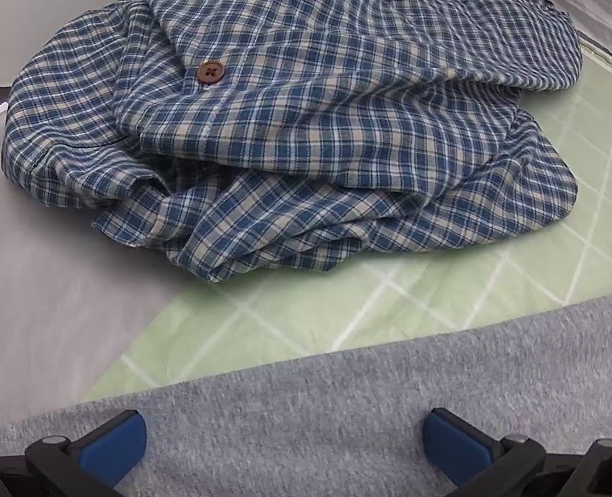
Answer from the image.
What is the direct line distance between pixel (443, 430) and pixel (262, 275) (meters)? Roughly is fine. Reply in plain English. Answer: The distance from pixel (443, 430) to pixel (262, 275) is 0.09 metres.
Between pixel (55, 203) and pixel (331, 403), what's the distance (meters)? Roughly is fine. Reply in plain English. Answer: From pixel (55, 203) to pixel (331, 403) it is 0.14 metres.
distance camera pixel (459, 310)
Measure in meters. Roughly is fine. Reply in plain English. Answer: By my estimate, pixel (459, 310) is 0.17 metres from the camera.
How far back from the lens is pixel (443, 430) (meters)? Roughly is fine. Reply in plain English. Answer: Along the camera's viewing axis, pixel (443, 430) is 0.12 metres out.
